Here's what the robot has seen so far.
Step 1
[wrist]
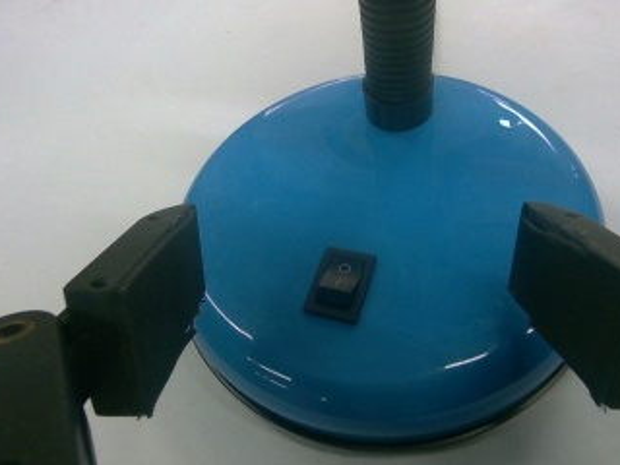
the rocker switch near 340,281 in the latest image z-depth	11.7 centimetres
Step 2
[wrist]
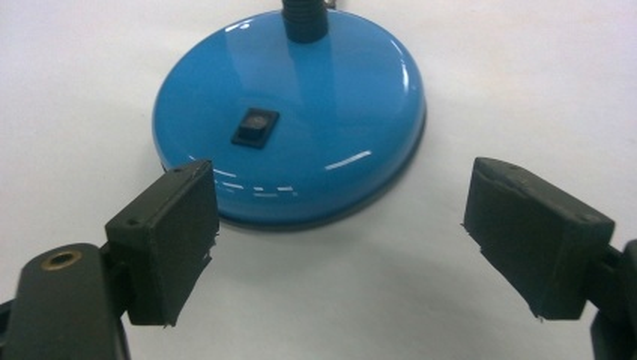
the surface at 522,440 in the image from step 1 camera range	10.9 centimetres
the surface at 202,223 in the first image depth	14.1 centimetres
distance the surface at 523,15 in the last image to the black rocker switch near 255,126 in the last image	19.9 centimetres
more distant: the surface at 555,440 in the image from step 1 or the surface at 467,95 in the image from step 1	the surface at 467,95 in the image from step 1
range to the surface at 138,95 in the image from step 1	23.9 centimetres
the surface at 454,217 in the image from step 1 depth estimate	12.4 centimetres
